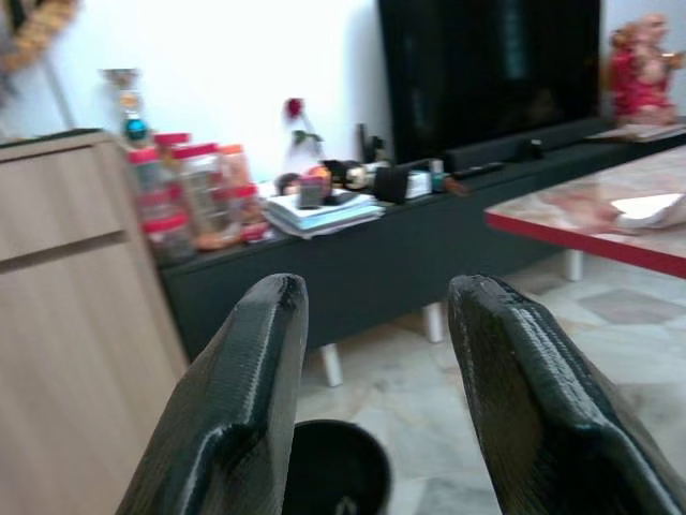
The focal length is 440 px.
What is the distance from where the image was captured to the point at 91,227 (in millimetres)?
752

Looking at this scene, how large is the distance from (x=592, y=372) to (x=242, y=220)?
1159 millimetres

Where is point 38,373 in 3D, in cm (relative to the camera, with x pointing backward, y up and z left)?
(-77.8, -21.6, 55.3)

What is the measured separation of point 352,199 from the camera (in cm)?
111.9

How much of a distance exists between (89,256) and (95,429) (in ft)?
1.153

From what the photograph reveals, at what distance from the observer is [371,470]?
81.1 cm

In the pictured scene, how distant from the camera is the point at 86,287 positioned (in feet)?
2.536

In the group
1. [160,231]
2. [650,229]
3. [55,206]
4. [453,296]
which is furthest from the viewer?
[160,231]

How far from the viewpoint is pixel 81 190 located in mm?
730

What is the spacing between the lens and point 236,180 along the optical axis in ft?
3.888

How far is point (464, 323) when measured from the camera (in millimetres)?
92

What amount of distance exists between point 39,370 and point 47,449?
0.542 ft

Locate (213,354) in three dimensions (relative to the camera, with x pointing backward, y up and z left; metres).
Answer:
(-0.067, -0.016, 0.020)

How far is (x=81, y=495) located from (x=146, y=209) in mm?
603

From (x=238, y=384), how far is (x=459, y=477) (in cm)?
109.3

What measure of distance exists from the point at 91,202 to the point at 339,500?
0.746 m

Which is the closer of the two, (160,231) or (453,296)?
(453,296)

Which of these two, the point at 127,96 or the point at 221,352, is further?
the point at 127,96

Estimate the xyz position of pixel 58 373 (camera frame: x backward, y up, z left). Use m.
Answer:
(-0.792, -0.220, 0.526)

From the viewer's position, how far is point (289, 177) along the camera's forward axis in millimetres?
1384

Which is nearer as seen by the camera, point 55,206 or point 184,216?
point 55,206

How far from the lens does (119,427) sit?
863mm

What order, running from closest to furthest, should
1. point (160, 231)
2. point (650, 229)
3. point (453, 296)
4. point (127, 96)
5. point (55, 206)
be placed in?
point (453, 296), point (650, 229), point (55, 206), point (160, 231), point (127, 96)
